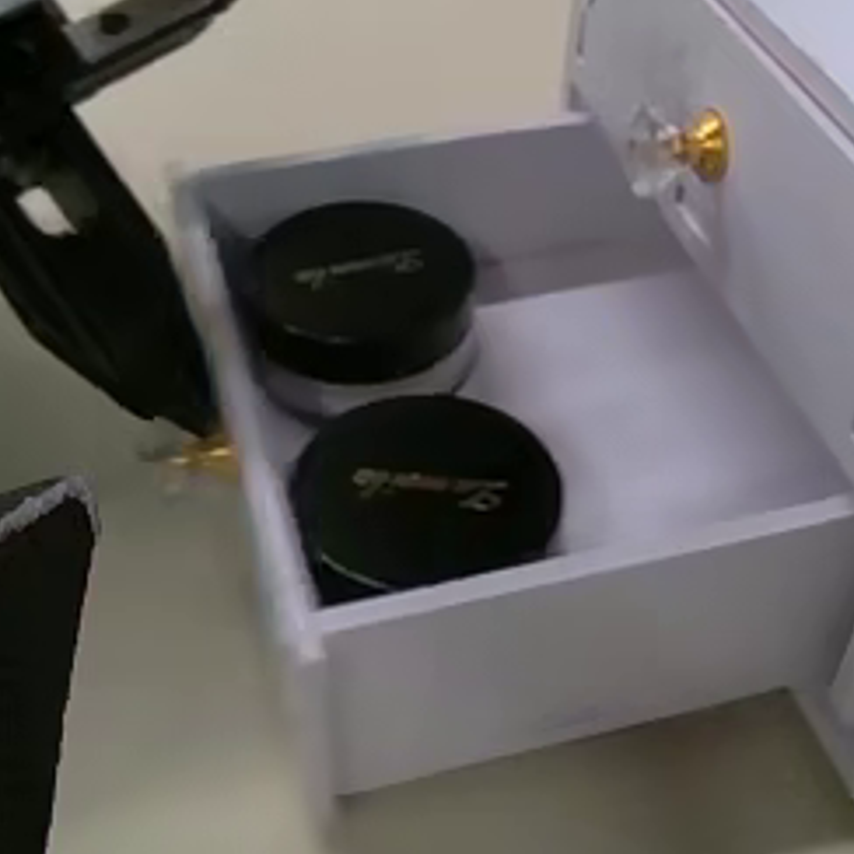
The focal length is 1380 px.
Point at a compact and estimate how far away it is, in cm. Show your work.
Pixel: (358, 285)
Opposite edges: (252, 326), (475, 281)
Apparent size = √((475 - 252)² + (326 - 281)²) = 227 px
Actual size ≈ 5.1 cm
Distance from the camera = focal length · actual size / apparent size = 1380 · 5.1 / 227 = 31.0 cm
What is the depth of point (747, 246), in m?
0.260
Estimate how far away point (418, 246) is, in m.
0.319
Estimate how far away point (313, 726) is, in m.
0.237
